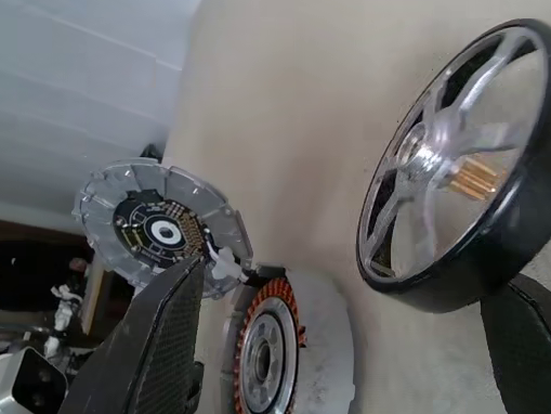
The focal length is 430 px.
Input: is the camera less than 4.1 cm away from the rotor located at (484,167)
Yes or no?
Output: No
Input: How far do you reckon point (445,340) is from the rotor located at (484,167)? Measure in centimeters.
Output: 6.5 cm
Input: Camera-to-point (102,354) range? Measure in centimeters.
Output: 7.0 cm
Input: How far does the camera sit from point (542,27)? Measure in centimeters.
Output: 8.0 cm
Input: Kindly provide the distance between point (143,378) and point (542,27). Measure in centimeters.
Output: 9.6 cm
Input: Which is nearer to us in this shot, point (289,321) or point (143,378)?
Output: Point (143,378)
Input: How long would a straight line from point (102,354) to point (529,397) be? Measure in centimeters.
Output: 7.4 cm
